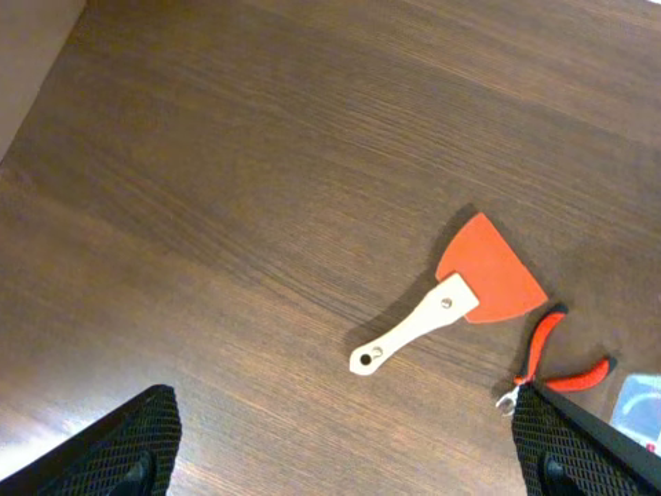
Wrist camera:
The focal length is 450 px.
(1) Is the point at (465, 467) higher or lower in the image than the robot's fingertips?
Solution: Lower.
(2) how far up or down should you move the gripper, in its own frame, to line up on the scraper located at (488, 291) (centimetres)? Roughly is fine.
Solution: 14cm down.
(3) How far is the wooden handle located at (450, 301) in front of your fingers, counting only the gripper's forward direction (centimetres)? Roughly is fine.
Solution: Approximately 28cm.
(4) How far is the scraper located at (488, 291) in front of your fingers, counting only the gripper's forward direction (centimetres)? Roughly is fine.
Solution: Approximately 28cm.
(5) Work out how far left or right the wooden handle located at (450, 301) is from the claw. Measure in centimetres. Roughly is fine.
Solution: 9cm right.
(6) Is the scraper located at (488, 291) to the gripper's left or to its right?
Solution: Right.
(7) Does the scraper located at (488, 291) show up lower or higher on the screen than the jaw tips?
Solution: Higher.
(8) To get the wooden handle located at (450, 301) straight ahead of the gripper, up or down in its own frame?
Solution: Down.
